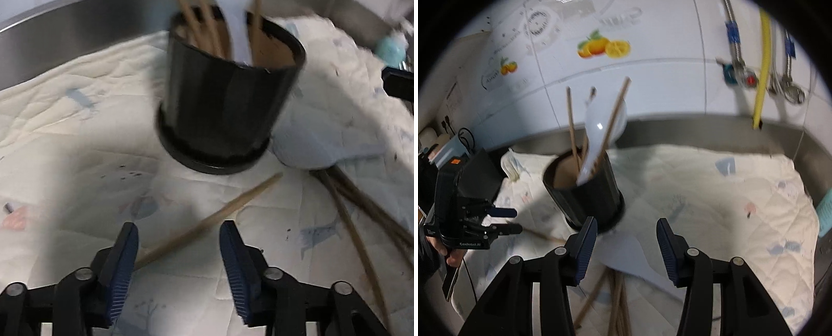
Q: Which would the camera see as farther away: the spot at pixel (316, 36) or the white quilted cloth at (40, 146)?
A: The spot at pixel (316, 36).
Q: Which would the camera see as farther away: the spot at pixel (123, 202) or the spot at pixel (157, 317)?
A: The spot at pixel (123, 202).
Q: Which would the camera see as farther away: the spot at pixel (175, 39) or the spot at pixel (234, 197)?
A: The spot at pixel (234, 197).
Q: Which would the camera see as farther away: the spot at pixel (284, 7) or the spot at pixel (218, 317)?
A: The spot at pixel (284, 7).
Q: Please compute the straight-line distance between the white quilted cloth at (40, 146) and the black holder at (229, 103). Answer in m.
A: Approx. 0.181 metres.
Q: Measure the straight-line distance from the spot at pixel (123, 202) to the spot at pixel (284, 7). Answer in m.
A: Approx. 0.431 metres.
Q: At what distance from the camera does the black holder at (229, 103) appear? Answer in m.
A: Approx. 0.151 metres.
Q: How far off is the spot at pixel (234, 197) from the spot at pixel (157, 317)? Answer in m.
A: Approx. 0.115 metres.
